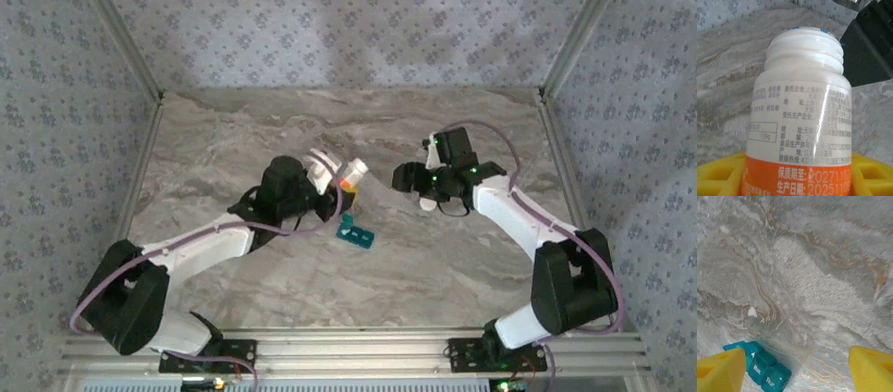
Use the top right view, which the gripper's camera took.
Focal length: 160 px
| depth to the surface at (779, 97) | 56 millimetres |
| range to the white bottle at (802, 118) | 53 millimetres |
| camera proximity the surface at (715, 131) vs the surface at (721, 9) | the surface at (715, 131) |
